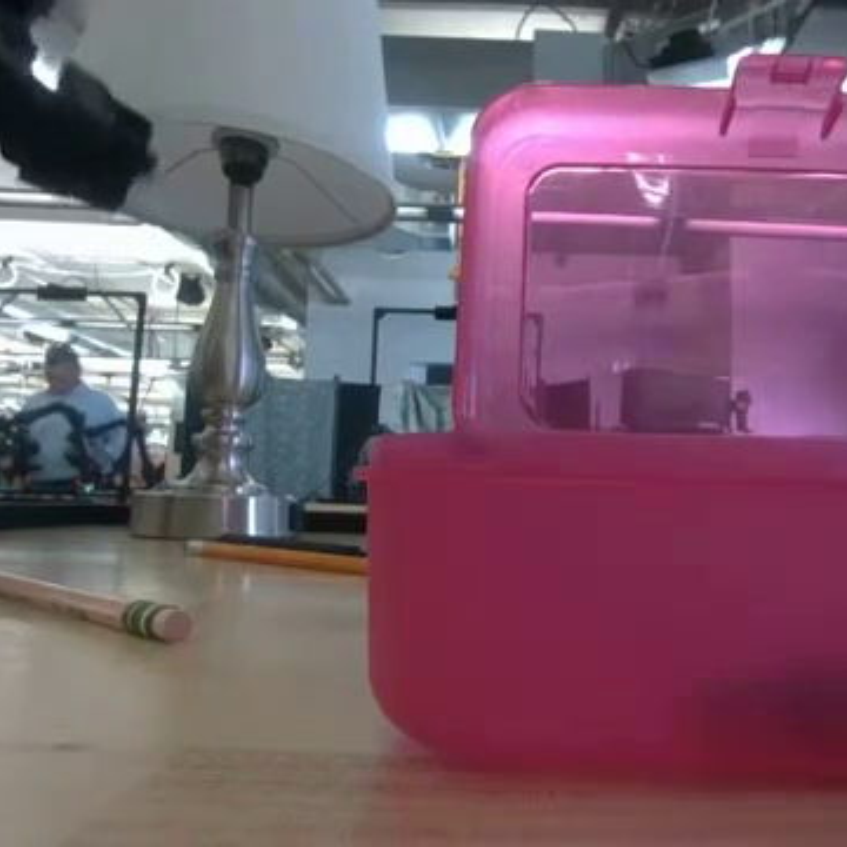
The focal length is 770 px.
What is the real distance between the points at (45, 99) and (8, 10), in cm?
9.0
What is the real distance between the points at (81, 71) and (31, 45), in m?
0.029
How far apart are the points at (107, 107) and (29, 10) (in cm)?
4.8
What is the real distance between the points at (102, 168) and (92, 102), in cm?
4.4
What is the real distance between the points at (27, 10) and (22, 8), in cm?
0.2
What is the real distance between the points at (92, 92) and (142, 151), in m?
0.058
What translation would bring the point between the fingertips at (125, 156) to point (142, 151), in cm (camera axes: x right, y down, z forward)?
0.0, -0.7, 1.3
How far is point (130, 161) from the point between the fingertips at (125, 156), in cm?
1.6
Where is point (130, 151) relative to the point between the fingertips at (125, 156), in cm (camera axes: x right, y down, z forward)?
-0.5, -0.7, 1.4
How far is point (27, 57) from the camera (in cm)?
35.4
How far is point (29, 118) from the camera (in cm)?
29.4
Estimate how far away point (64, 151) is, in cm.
30.1
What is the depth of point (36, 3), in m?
0.348
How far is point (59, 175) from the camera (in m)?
0.339
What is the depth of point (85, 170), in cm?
33.4
